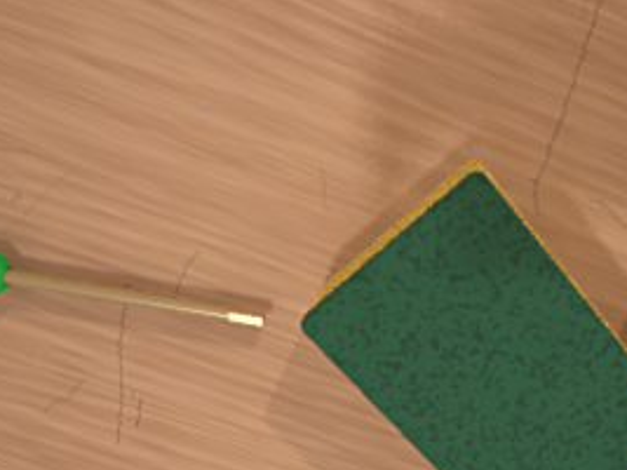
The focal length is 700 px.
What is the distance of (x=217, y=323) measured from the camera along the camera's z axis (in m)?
0.225

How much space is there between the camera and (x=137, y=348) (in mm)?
231

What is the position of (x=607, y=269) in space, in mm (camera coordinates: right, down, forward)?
(87, 10, 199)

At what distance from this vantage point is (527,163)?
198mm

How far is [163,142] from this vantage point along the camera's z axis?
0.216 meters

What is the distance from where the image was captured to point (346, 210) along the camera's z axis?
0.210m

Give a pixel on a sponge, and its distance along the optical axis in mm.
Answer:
[494,360], 177 mm

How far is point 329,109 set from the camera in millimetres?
205

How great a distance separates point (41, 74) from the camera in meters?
0.218

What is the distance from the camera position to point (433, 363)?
0.591 ft
